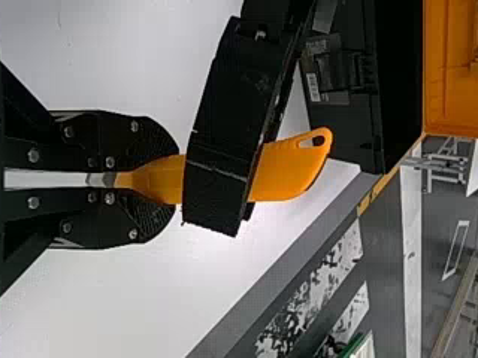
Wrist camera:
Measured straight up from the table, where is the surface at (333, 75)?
2.7in
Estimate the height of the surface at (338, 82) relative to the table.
3.0in
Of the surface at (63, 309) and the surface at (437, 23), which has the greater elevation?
the surface at (437, 23)
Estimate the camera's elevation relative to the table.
14.1in
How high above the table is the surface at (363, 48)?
4.8in
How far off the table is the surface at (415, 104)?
5.1in
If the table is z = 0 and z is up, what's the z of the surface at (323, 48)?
2.1in
